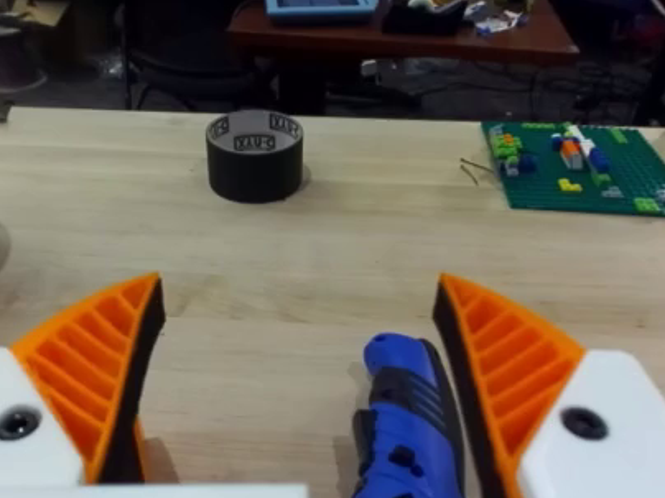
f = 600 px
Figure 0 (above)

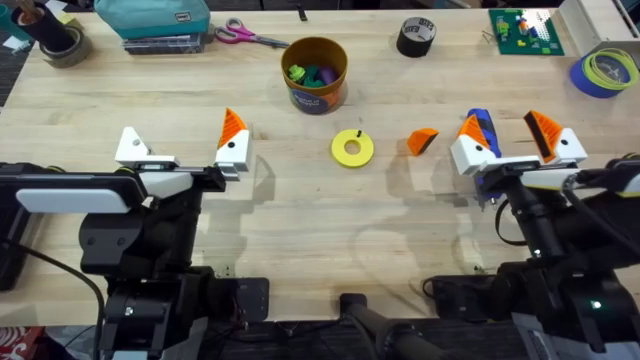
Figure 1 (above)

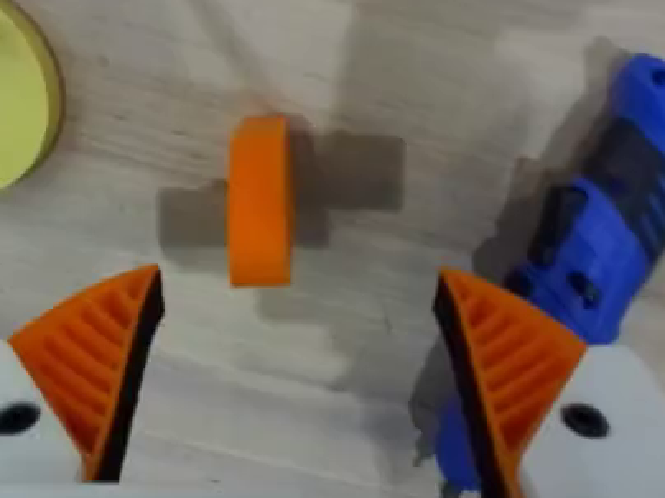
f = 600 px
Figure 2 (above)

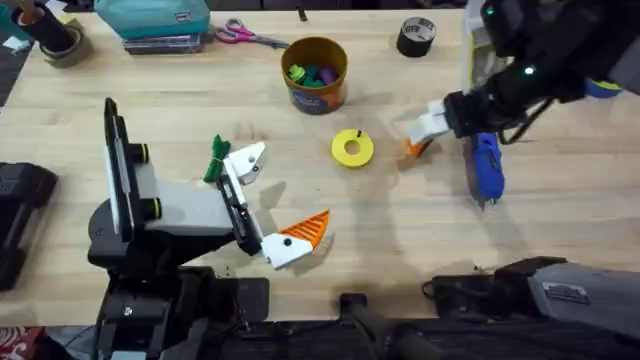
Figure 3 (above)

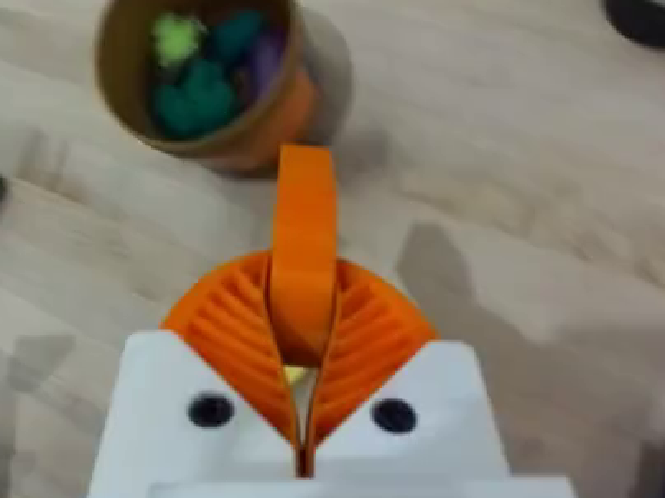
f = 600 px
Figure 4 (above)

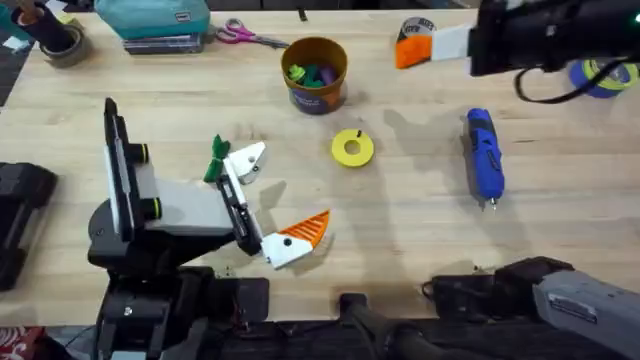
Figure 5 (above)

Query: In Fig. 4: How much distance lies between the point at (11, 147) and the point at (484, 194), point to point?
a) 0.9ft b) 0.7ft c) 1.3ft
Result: c
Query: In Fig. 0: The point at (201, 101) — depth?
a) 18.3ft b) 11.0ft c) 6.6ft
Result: c
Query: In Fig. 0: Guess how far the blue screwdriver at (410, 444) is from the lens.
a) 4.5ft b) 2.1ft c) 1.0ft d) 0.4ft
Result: c
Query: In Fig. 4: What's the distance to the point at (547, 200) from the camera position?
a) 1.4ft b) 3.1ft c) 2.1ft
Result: a
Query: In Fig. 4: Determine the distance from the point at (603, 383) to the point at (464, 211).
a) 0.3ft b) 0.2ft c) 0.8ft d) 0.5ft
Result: d
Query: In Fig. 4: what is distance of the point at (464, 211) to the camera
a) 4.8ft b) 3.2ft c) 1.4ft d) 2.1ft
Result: c
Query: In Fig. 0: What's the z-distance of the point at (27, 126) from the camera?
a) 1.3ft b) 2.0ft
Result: b
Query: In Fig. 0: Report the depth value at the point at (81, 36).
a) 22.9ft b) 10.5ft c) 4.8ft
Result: b
